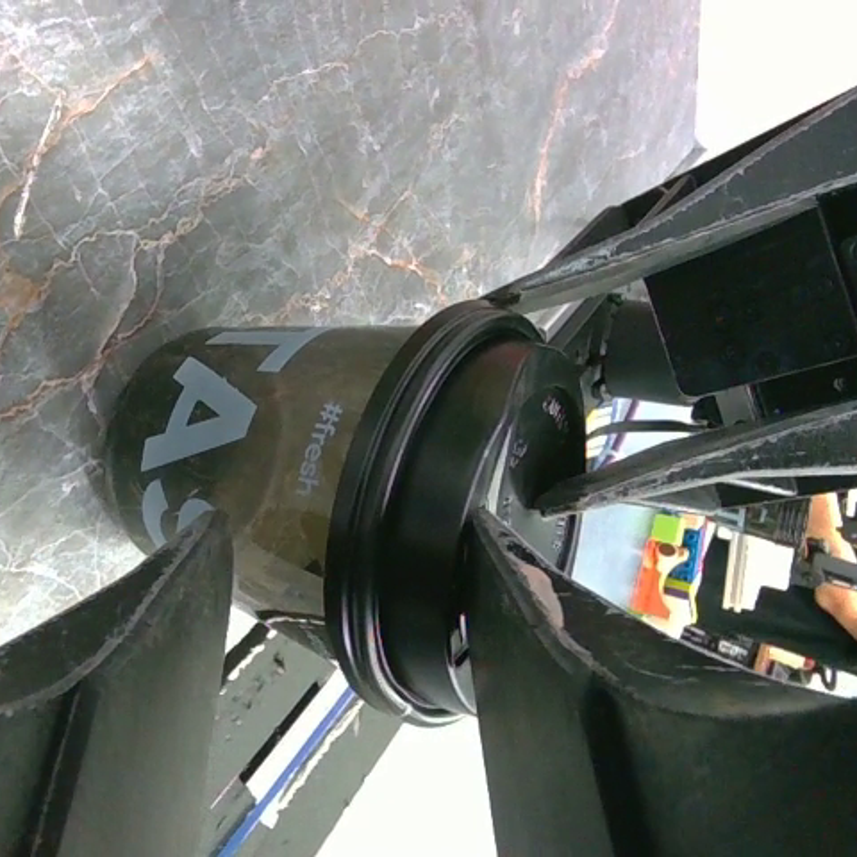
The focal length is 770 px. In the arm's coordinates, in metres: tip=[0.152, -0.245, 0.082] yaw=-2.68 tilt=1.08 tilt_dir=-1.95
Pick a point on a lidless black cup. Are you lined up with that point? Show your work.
Lidless black cup: pixel (238, 409)
Where the gripper would land, going straight down: (342, 527)
Gap right in the image: about 0.004 m
Gap up in the image: about 0.018 m
Image right, in the arm's axes = (cos(yaw), sin(yaw)) = (cos(-2.68), sin(-2.68)) = (-0.895, -0.445)
Image up, in the arm's axes = (-sin(yaw), cos(yaw)) = (0.445, -0.895)
Move = gap right * image right + gap up * image up = 0.004 * (-0.895, -0.445) + 0.018 * (0.445, -0.895) = (0.004, -0.018) m
New position = tip + move = (0.152, -0.245) + (0.004, -0.018) = (0.156, -0.263) m
Distance to move = sqrt(0.004^2 + (-0.018)^2) = 0.018 m
Lined up (within 0.02 m)? 0.018 < 0.02, so yes
